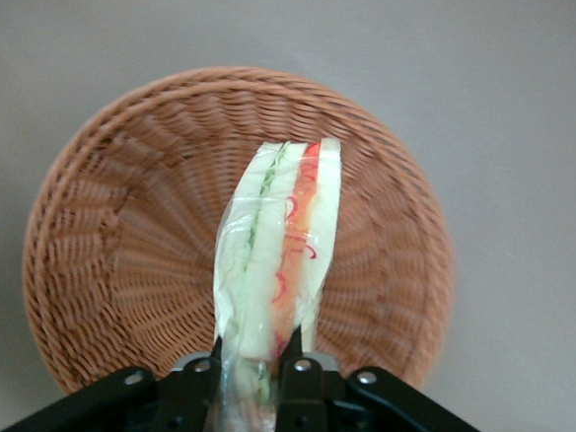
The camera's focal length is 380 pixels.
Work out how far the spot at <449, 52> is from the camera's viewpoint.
approximately 28.7 cm
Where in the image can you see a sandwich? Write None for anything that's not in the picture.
<275, 266>
